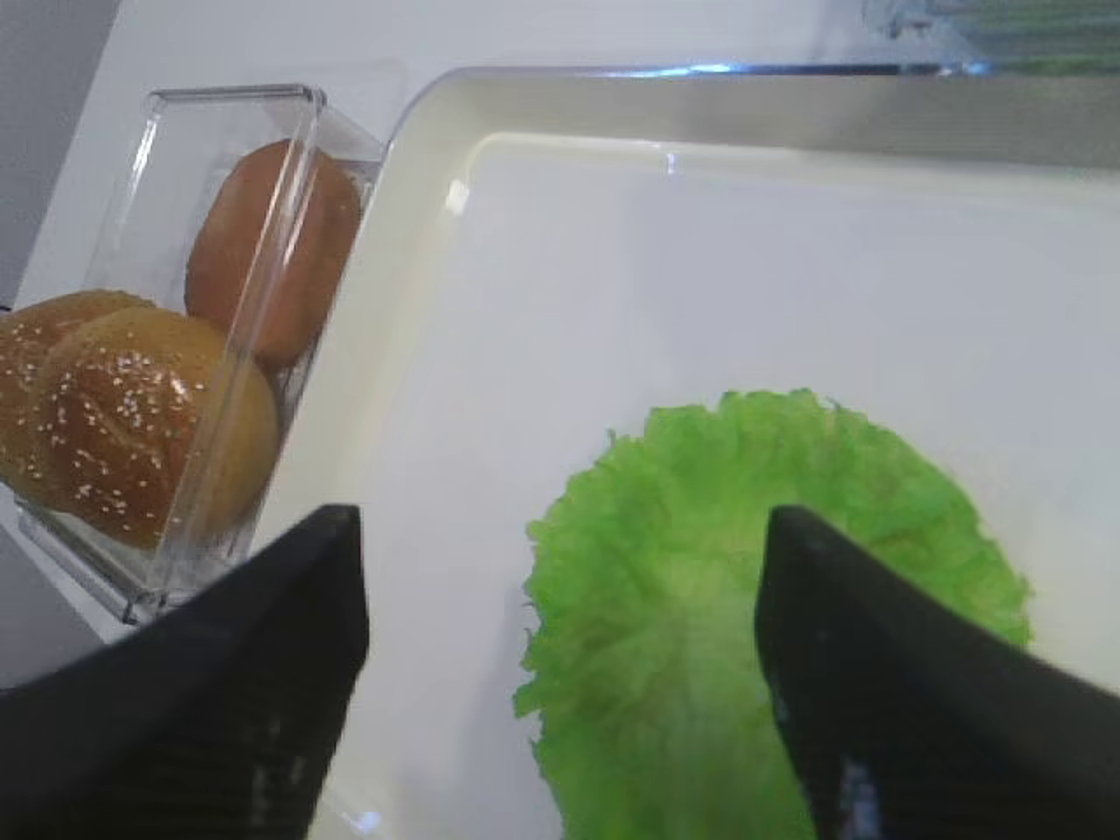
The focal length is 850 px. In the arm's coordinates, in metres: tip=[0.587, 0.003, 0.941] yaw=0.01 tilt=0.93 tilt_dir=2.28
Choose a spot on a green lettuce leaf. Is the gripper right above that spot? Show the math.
Green lettuce leaf: at (658, 744)
Spot straight below the gripper: (840, 599)
Gap right in the image ~ -0.034 m
Gap up in the image ~ -0.031 m
Image right, in the arm's axes = (cos(yaw), sin(yaw)) = (cos(0.01), sin(0.01)) = (1.000, 0.010)
Image up, in the arm's axes = (-sin(yaw), cos(yaw)) = (-0.010, 1.000)
Move = gap right * image right + gap up * image up = -0.034 * (1.000, 0.010) + (-0.031) * (-0.010, 1.000) = (-0.034, -0.031) m
Goal = tip + move = (0.587, 0.003) + (-0.034, -0.031) = (0.553, -0.028) m
Distance to move = sqrt((-0.034)**2 + (-0.031)**2) = 0.046 m
Lined up (within 0.02 m)? 0.046 >= 0.02, so no
